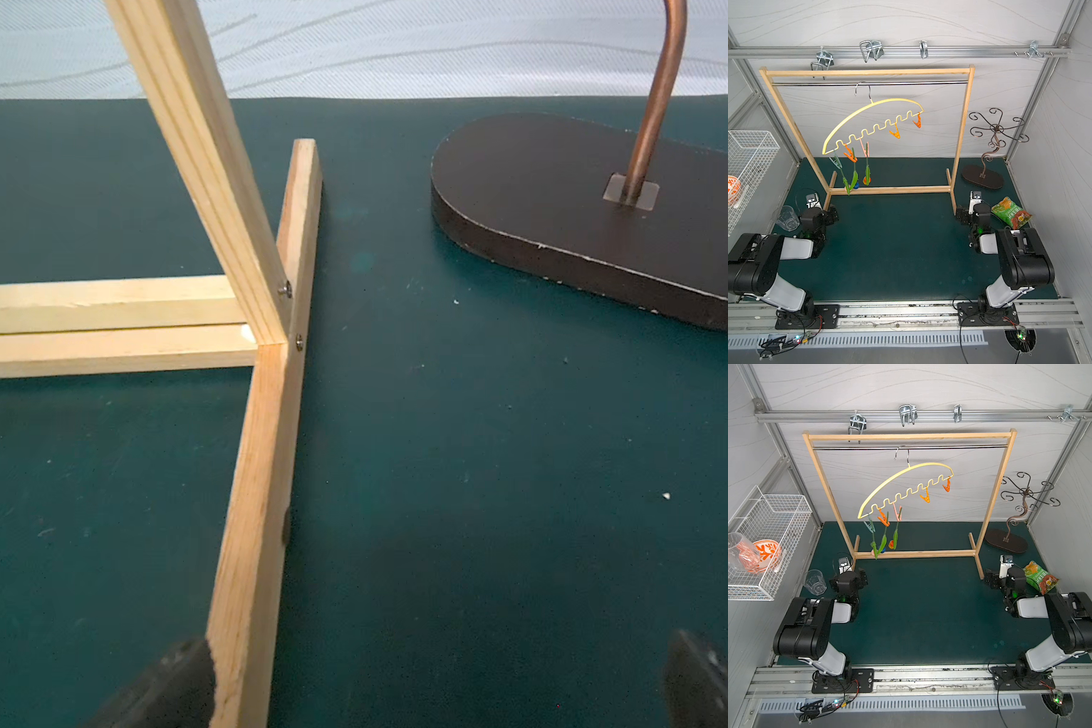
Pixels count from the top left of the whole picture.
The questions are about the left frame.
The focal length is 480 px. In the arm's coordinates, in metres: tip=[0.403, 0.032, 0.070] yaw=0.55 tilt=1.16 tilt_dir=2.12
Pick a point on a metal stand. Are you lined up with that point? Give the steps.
Metal stand: pixel (644, 222)
Where the gripper would land if lowered vertically: (426, 718)
Gap right in the picture ~ 0.110 m
Gap up in the picture ~ 0.204 m
Picture right, in the arm's axes = (cos(yaw), sin(yaw)) = (cos(0.55), sin(0.55)) = (0.853, 0.523)
Picture up, in the arm's axes = (-sin(yaw), cos(yaw)) = (-0.523, 0.853)
Move = gap right * picture right + gap up * picture up = 0.110 * (0.853, 0.523) + 0.204 * (-0.523, 0.853) = (-0.013, 0.232) m
New position = tip + move = (0.403, 0.032) + (-0.013, 0.232) = (0.390, 0.264) m
Length of the move = sqrt((-0.013)**2 + 0.232**2) = 0.232 m
Lined up (within 0.02 m)? 0.232 >= 0.02, so no
